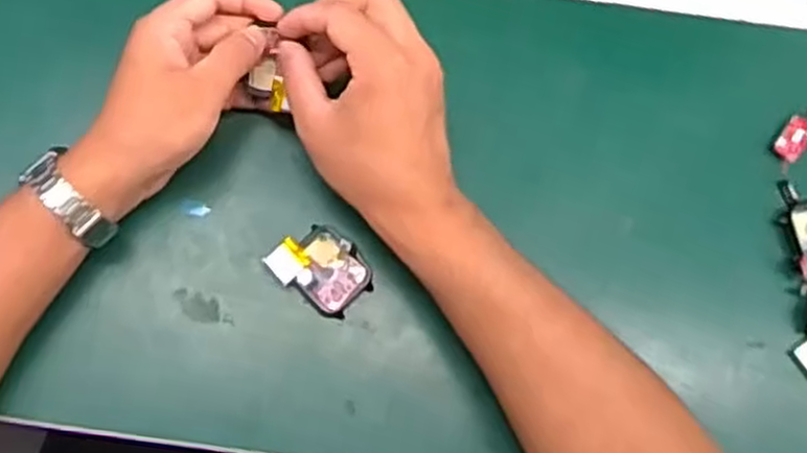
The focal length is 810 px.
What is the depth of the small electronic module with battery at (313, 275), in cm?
46.1
